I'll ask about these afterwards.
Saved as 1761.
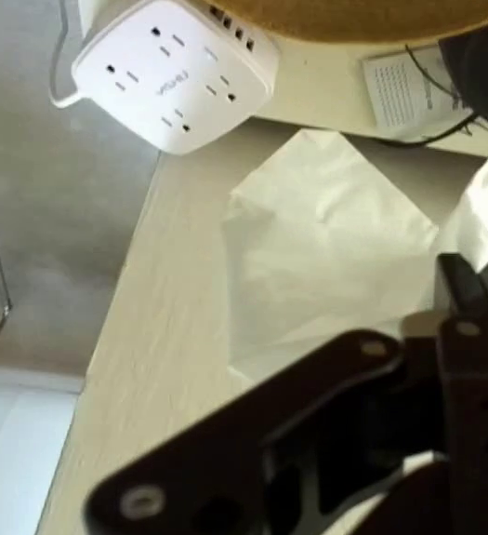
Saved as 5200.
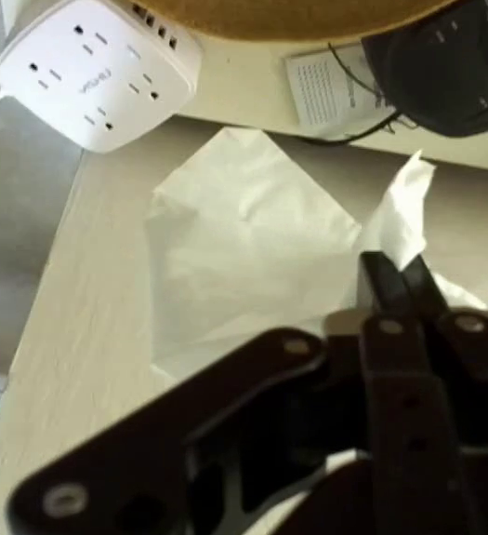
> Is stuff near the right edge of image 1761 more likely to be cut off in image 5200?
no
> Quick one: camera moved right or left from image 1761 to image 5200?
right
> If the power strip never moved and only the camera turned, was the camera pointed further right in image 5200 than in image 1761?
yes
